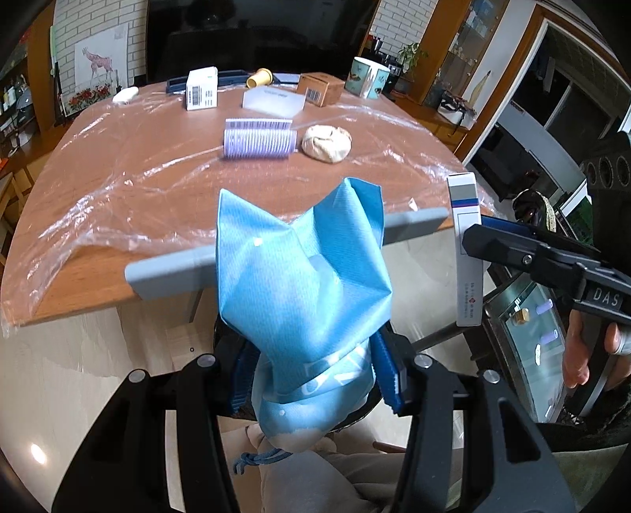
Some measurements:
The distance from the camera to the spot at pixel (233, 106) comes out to 294 millimetres.
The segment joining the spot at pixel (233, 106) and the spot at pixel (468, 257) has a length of 352 millimetres.
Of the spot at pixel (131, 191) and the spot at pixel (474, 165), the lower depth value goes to the spot at pixel (131, 191).
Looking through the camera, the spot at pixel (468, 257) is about 121 millimetres away.
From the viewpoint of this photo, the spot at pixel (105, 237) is 141 millimetres away.
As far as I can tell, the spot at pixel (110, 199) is 162 millimetres from the camera.
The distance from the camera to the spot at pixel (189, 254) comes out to 139 millimetres.
